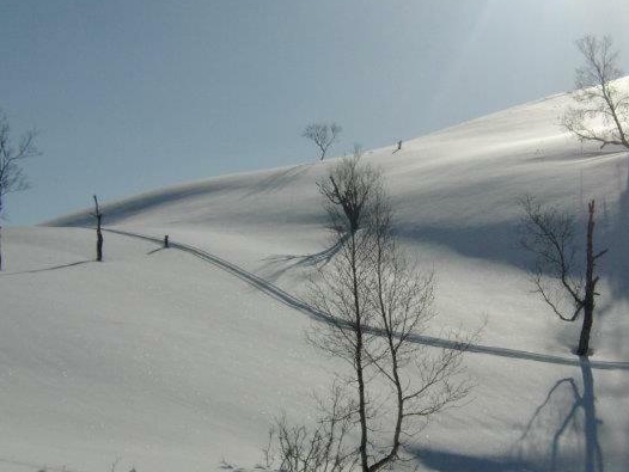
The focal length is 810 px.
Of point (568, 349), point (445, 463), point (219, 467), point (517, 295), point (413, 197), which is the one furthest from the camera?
point (413, 197)

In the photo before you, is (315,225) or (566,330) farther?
(315,225)

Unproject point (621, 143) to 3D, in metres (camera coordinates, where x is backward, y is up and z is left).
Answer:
(-52.93, 6.27, -20.74)

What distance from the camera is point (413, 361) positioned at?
29.5 meters

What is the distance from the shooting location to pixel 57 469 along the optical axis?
37.8 ft

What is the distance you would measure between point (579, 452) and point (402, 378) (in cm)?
699

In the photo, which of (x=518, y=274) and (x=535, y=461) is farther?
(x=518, y=274)

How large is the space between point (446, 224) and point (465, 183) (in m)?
7.47

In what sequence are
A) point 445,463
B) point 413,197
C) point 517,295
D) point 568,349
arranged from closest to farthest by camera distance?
point 445,463 < point 568,349 < point 517,295 < point 413,197

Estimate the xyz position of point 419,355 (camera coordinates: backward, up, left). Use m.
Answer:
(-30.41, -4.56, -3.98)

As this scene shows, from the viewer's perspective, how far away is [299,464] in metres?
19.7

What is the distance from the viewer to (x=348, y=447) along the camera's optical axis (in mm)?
22634

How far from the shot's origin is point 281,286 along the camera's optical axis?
130 feet

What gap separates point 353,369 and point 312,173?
46.1 m

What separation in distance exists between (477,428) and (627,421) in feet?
17.2

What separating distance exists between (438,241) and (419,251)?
1.80 meters

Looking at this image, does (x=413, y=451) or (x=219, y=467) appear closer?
(x=219, y=467)

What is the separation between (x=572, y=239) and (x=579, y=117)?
2740 centimetres

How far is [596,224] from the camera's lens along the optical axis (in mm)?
41821

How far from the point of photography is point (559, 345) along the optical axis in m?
32.0

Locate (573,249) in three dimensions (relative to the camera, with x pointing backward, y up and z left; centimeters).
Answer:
(-4038, -67, -1331)

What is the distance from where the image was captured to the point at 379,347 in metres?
31.3

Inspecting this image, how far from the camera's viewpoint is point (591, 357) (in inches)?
1209
